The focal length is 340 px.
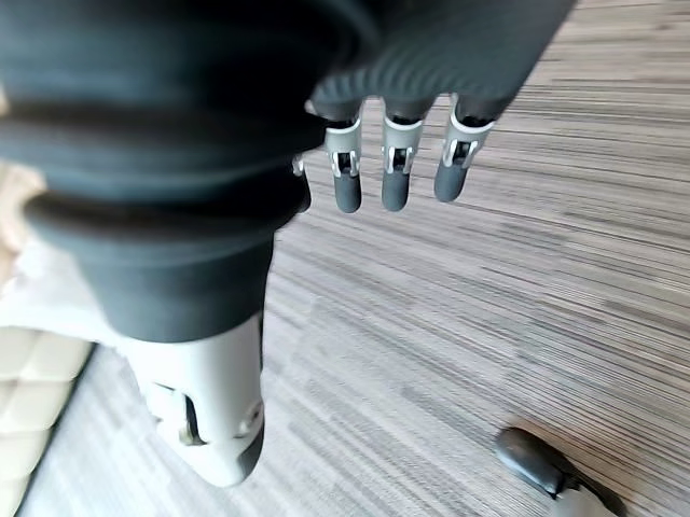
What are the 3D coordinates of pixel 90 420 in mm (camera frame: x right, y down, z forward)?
(-809, 494, 1156)

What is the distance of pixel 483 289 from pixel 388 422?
30.7cm

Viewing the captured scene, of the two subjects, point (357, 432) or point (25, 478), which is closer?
point (357, 432)

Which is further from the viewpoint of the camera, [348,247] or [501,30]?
[348,247]

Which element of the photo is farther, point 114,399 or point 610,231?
point 114,399

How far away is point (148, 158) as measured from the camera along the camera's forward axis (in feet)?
0.135

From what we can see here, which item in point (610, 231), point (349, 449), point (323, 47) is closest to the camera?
point (323, 47)

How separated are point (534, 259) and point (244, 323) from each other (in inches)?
25.46

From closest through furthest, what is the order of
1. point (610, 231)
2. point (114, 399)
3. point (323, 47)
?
point (323, 47) → point (610, 231) → point (114, 399)

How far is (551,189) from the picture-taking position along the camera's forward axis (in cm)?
60.3

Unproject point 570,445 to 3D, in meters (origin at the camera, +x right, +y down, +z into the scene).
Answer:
(0.363, 0.256, 0.511)

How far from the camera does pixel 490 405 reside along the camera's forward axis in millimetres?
572

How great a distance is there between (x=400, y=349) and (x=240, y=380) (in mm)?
638

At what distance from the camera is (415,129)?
14.2cm

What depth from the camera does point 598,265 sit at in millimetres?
540

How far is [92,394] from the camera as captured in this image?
3.913 feet

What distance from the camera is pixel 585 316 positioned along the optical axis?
1.752ft

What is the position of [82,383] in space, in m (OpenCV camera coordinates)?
(-0.900, 0.398, 1.247)

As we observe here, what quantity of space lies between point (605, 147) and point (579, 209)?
115mm

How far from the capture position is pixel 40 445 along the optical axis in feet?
4.104

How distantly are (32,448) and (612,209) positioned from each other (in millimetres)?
1840

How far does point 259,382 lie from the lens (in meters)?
0.074
